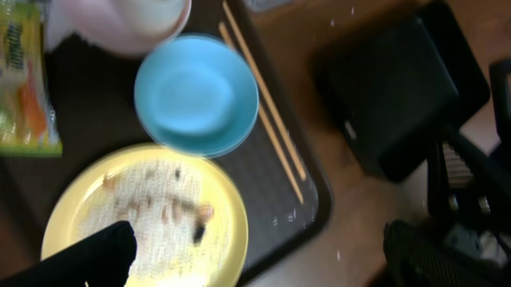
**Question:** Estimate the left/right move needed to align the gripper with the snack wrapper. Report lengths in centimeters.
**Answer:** 20.3 to the left

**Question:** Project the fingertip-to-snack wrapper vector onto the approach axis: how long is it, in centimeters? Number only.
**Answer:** 13.7

